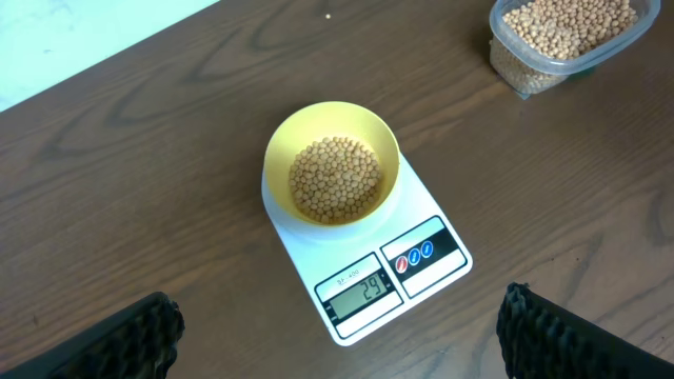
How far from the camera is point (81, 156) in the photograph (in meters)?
0.418

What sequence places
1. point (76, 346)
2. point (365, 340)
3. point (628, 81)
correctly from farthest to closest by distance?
point (628, 81)
point (365, 340)
point (76, 346)

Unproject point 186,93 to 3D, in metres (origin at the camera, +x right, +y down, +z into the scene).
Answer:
(-0.198, -0.125, 0.440)

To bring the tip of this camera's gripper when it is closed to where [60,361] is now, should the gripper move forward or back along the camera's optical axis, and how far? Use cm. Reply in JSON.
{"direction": "back", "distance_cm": 3.7}

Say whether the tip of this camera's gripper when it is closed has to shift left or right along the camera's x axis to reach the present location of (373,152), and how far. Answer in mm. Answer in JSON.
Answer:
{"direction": "right", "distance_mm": 34}

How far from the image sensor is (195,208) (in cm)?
38.4

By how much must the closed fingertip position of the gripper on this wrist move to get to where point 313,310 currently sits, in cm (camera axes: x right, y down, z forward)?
(-2.5, 8.5, 24.2)

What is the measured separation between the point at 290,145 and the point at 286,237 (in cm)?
9.0

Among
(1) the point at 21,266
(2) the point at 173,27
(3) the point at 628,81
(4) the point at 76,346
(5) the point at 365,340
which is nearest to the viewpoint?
(4) the point at 76,346

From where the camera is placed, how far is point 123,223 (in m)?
0.384

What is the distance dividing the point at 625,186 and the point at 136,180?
54.3 centimetres

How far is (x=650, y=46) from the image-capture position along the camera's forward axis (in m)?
0.415

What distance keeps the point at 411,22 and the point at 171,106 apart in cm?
33.3

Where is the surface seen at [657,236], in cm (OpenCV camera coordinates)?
(31.7, 4.6, 33.8)

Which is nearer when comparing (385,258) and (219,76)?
(385,258)

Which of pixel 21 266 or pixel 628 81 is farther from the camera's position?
pixel 628 81

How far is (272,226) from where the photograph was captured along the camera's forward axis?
0.370m

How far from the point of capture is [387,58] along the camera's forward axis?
1.433 feet

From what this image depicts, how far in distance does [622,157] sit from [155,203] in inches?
20.57

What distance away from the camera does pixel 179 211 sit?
38.4 centimetres

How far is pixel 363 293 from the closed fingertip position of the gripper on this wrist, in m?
0.238

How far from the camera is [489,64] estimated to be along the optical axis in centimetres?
42.3

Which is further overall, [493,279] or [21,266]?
[21,266]

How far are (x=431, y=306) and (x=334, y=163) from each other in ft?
0.551

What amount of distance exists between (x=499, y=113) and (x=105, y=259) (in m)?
0.473

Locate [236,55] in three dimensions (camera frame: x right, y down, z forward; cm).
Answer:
(-13.8, -18.0, 45.6)

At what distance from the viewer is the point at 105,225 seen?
1.260ft
